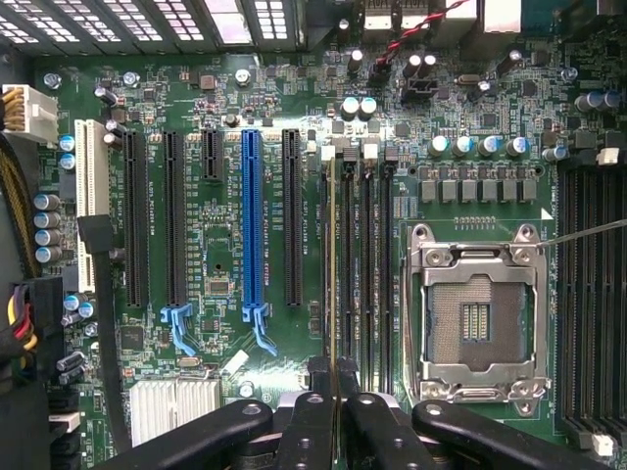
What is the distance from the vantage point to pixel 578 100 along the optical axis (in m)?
0.201

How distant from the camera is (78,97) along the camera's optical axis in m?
0.203

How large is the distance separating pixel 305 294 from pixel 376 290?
38mm

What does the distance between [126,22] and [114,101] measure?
43mm

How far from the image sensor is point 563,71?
0.202 m

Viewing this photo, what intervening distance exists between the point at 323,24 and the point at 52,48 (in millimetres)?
139

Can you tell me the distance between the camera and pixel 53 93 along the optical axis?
0.203m

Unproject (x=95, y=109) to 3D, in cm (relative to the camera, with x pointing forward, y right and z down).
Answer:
(20.3, -11.5, -6.9)

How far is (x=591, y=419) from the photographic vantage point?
0.201 m

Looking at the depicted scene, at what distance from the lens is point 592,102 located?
0.196 m

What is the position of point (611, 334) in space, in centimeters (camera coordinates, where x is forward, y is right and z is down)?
(20.3, 16.0, 5.0)

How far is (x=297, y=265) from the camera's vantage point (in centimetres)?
20.1

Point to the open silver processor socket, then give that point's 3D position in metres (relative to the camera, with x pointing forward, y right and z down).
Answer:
(477, 318), at (0.203, 0.087, 0.042)

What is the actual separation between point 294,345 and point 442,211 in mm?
105

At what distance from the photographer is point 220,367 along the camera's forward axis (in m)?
0.206

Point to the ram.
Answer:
[333, 255]
